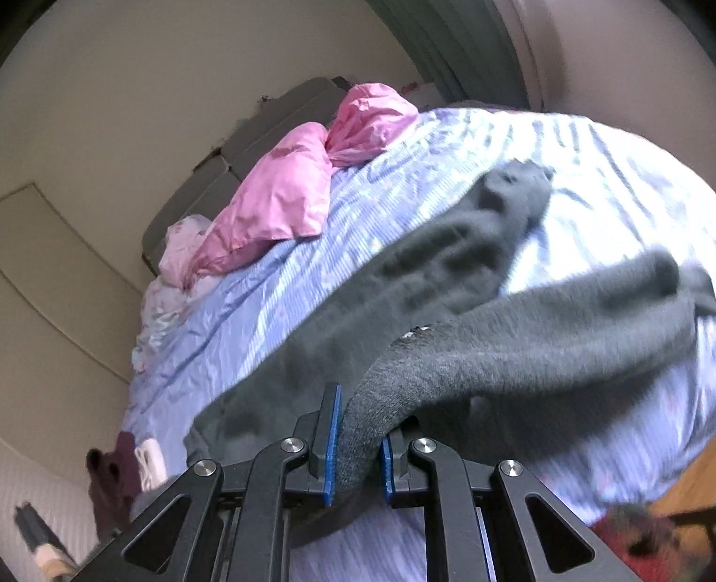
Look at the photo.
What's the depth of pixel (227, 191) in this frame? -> 163.4 centimeters
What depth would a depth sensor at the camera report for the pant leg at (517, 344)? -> 13.0 centimeters
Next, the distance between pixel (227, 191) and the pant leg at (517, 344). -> 188.1 centimeters
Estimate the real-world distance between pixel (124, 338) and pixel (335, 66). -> 246.8 centimeters
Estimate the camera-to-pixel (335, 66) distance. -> 162.6 centimeters
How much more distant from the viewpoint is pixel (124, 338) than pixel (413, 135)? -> 84.1 centimeters
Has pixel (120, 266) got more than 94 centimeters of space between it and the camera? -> Yep
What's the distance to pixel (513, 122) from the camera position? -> 47.9 centimeters
